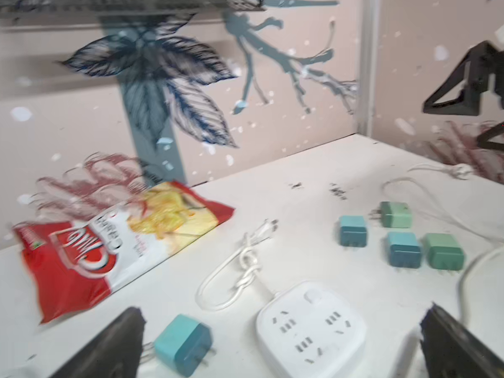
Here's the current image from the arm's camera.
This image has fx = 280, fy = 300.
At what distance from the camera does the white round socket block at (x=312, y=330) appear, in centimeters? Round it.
The camera is separated from the white round socket block at (x=312, y=330) by 29 cm.
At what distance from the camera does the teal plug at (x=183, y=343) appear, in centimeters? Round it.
The camera is separated from the teal plug at (x=183, y=343) by 29 cm.
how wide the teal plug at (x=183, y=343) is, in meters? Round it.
The true width of the teal plug at (x=183, y=343) is 0.05 m.
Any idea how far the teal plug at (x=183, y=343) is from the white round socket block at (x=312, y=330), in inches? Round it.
The Euclidean distance from the teal plug at (x=183, y=343) to the white round socket block at (x=312, y=330) measures 5 in.
